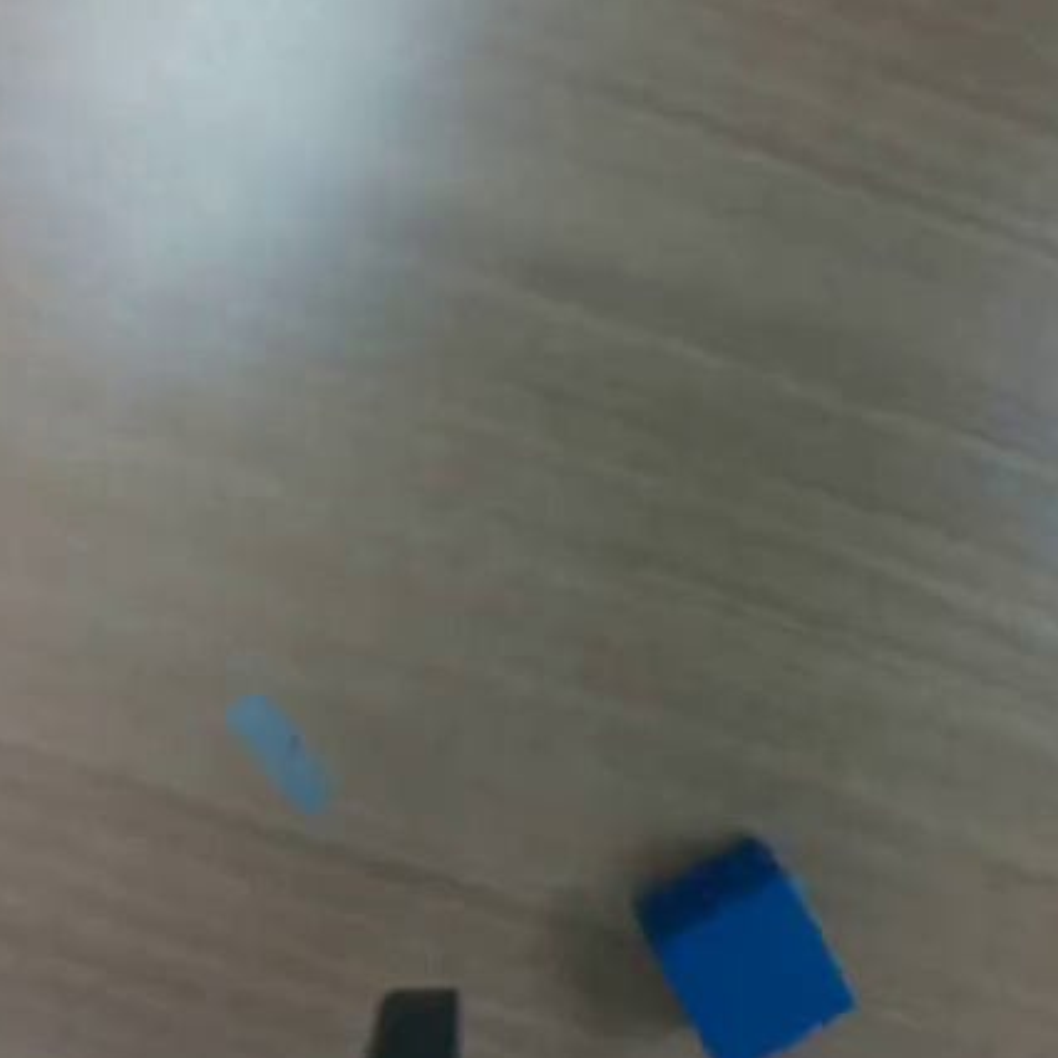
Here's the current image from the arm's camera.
Operator: Is the blue cube near (728, 930) small enough across to fit a 1 centimeter opening? (Y/N)
Robot: N
Operator: What's the z-distance of the blue cube near (728, 930) from the camera in cm?
Robot: 24.7 centimeters
